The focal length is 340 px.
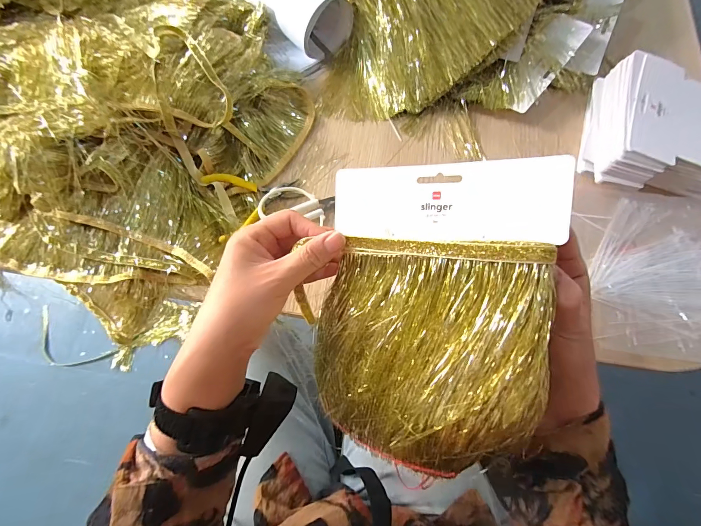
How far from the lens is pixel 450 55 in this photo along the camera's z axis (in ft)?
1.472

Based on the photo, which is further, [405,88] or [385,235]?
[405,88]

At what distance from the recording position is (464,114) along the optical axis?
475mm

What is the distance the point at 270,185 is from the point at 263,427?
11.05 inches

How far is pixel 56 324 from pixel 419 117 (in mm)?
1263

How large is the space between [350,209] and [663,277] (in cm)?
40.7

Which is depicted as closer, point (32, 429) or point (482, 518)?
point (482, 518)

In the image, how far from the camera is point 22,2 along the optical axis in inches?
18.36

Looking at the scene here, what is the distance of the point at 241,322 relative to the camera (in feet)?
0.793

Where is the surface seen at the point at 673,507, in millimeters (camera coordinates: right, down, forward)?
(1218, 921, 1283)

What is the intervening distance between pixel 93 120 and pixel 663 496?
2.042 m

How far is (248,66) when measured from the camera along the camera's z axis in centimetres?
43.9

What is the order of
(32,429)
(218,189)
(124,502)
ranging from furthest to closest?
(32,429) → (218,189) → (124,502)

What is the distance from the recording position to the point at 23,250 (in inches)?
14.57

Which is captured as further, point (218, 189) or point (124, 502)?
point (218, 189)

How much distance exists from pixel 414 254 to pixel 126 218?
32.7 centimetres

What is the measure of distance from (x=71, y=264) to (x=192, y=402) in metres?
0.242

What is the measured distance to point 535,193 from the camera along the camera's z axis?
0.707ft

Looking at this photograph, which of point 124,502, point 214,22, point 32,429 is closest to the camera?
point 124,502

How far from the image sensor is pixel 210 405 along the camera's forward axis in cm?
25.4

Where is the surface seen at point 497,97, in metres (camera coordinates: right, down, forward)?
(0.200, -0.225, 0.462)

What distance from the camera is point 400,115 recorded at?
1.530 ft

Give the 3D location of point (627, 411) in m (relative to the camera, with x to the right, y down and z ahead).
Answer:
(1.167, 0.628, 1.434)
